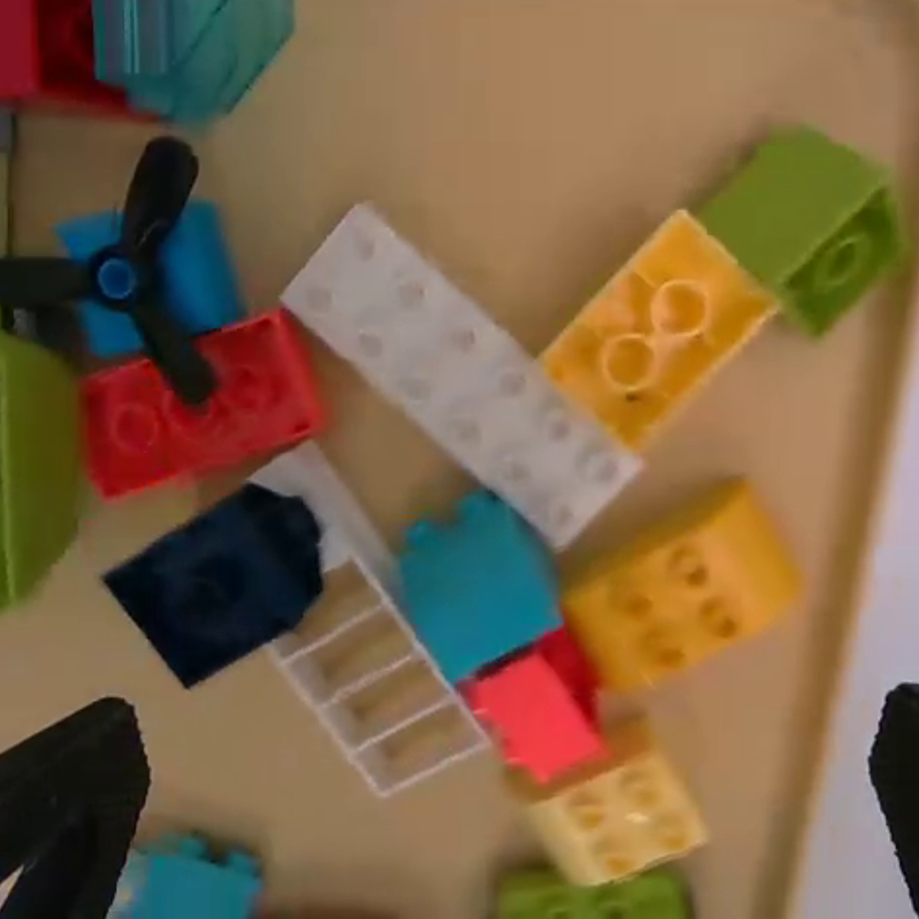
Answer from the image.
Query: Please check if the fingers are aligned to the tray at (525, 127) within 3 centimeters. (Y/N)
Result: N
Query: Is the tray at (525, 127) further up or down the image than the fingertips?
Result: up
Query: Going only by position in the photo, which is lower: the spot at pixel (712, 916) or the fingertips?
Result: the spot at pixel (712, 916)
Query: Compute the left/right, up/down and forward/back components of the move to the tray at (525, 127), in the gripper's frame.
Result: right: 0.4 centimeters, then up: 6.4 centimeters, then forward: 13.9 centimeters
